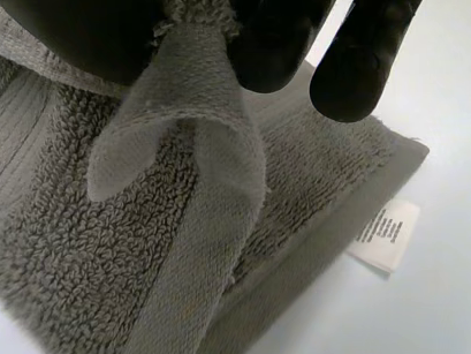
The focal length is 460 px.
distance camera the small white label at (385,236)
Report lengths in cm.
23 centimeters
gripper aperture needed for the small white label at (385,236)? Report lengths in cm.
2 centimeters
